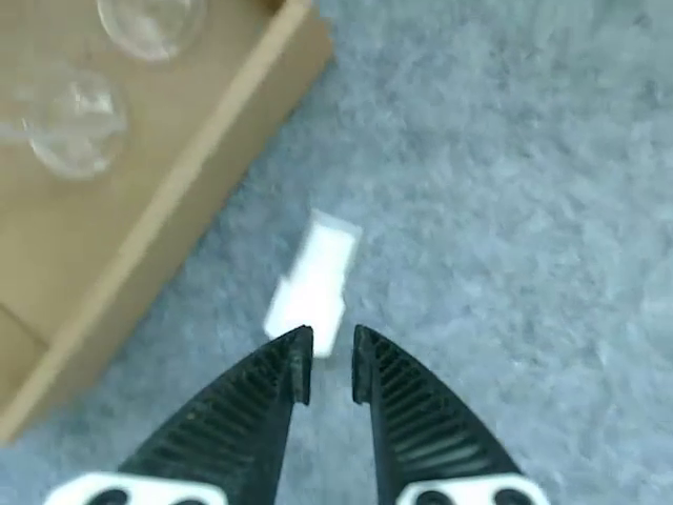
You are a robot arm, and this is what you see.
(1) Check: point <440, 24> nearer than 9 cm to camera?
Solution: no
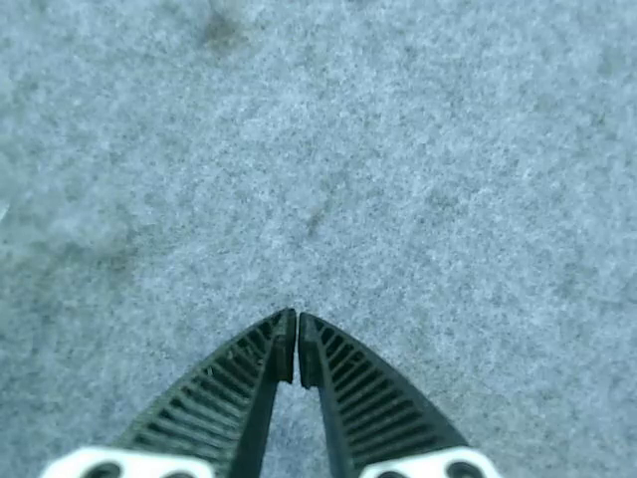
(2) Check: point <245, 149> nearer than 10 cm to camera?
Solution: no
